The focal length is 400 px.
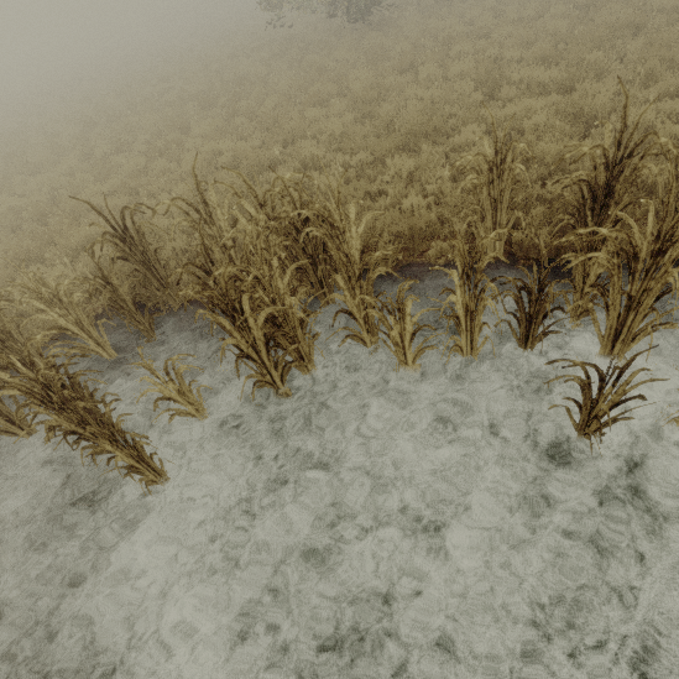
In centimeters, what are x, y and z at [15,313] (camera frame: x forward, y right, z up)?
(711, -580, 48)

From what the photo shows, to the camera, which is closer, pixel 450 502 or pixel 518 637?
pixel 518 637

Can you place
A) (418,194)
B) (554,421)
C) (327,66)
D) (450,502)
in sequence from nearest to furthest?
(450,502) < (554,421) < (418,194) < (327,66)

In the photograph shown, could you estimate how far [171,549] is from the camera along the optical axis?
3.91m

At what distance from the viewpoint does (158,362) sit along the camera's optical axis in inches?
224

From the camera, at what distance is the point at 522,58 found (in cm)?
993

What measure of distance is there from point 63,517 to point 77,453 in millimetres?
801

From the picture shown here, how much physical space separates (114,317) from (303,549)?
5123mm

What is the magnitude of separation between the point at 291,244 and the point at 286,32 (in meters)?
23.5

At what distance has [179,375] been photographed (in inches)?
168

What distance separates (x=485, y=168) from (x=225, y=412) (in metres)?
4.30

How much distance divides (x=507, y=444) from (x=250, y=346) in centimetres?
272

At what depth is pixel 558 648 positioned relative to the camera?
9.38ft

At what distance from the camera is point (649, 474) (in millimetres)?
3401

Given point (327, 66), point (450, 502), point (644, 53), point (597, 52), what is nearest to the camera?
point (450, 502)

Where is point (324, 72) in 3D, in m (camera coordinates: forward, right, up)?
(13.29, -0.51, 9.21)

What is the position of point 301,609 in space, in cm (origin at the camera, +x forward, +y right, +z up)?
(336, -32, -222)

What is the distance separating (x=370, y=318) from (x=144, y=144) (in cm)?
1247

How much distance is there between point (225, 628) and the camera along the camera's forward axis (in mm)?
3389

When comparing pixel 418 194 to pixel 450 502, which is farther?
pixel 418 194

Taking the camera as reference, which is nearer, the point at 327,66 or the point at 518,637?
the point at 518,637

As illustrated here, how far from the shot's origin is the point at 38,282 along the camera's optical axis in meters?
5.71

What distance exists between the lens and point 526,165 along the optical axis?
20.8 feet
